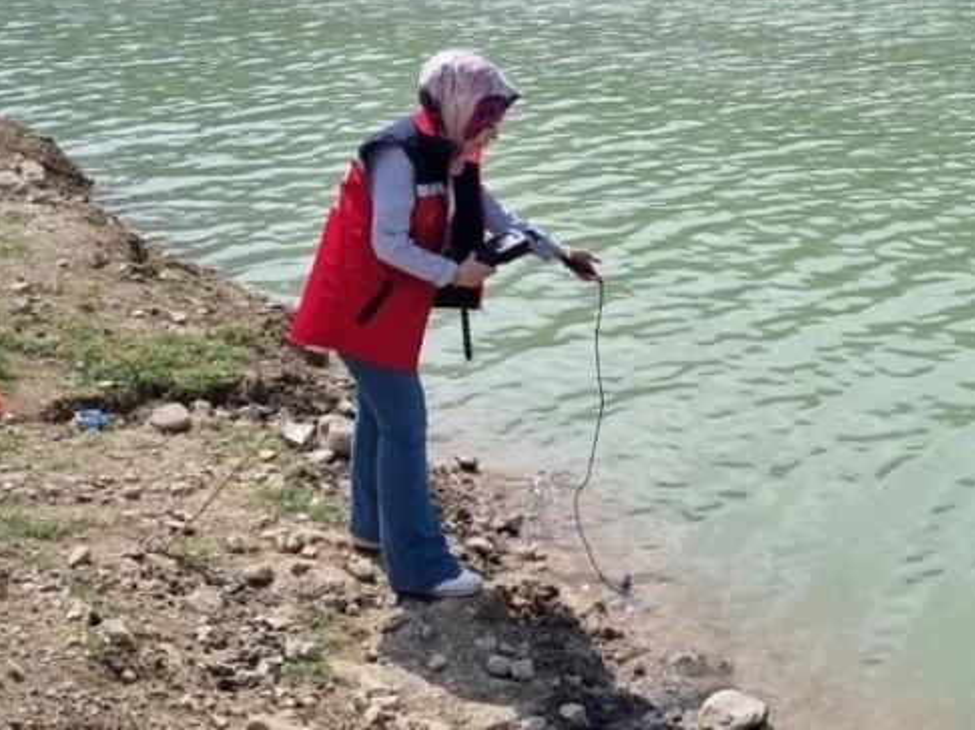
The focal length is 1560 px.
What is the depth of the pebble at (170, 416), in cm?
777.3
